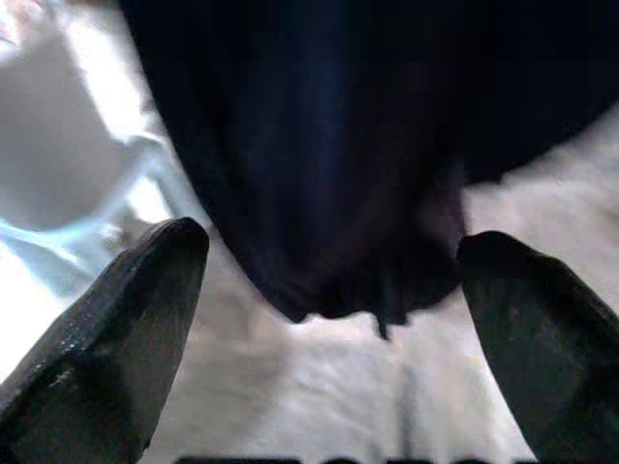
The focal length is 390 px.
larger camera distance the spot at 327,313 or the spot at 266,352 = spot at 266,352
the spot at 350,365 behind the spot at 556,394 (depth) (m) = 0.743
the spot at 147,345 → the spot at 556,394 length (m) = 0.069
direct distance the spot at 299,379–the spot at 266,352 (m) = 0.098
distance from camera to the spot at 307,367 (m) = 0.831
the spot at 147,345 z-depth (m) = 0.067
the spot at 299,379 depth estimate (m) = 0.822
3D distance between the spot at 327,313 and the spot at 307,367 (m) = 0.754
